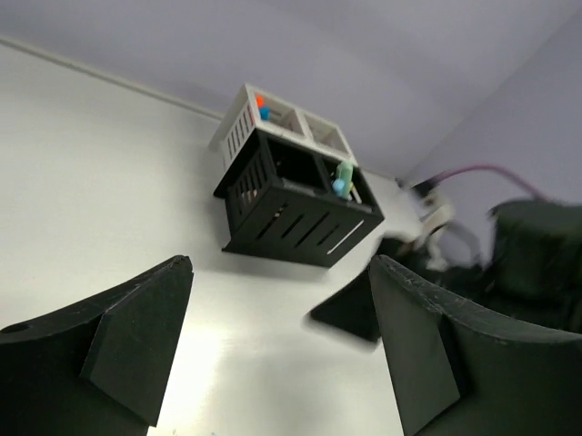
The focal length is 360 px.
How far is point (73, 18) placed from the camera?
1.658 ft

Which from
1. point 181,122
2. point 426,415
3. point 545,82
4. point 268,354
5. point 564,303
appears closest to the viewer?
point 426,415

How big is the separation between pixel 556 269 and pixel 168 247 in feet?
1.212

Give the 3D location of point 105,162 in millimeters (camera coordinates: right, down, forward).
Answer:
(-234, -76, 441)

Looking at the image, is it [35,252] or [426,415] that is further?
[35,252]

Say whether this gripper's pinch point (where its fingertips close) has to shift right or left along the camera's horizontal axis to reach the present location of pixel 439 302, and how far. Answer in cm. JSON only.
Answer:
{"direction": "right", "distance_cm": 4.4}

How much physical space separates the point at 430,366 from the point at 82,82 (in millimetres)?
595

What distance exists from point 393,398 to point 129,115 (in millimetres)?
542

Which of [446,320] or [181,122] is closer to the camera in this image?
[446,320]

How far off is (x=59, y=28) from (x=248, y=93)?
29.4 cm

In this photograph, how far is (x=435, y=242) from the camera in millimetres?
320

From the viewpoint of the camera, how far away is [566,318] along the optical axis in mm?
261

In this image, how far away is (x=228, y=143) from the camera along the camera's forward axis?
547 millimetres

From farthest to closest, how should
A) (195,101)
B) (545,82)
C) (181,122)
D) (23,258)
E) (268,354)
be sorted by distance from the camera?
(545,82), (195,101), (181,122), (268,354), (23,258)

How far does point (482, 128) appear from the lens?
87.0cm

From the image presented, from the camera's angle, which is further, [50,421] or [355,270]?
[355,270]

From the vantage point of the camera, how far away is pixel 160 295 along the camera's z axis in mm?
116

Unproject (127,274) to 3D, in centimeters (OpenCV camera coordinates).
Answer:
(-17.0, 5.3, 36.3)

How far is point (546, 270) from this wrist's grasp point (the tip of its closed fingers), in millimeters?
214

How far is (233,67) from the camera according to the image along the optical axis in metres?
0.631

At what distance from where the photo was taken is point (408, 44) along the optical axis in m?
0.694

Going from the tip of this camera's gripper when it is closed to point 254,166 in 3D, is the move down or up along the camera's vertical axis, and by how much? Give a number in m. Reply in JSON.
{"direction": "up", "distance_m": 0.087}

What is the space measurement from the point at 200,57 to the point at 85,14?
0.171 metres

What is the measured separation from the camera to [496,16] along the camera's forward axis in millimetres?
699

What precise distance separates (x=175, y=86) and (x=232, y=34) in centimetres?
13.5

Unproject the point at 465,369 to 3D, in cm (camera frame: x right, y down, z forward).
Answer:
(3.3, 2.8, 6.9)

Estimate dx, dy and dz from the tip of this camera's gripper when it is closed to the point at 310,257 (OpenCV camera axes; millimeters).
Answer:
(31, 34, 371)
